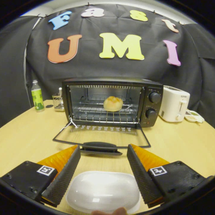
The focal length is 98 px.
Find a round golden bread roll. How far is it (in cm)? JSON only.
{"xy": [113, 103], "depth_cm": 32.0}
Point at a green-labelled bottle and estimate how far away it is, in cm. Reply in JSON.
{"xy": [37, 96], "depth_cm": 44.0}
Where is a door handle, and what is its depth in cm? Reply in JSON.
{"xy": [101, 147], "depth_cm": 21.7}
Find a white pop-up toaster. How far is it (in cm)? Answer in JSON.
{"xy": [174, 103], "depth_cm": 33.9}
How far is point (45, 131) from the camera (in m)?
0.330
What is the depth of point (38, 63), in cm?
59.9
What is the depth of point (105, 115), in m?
0.384
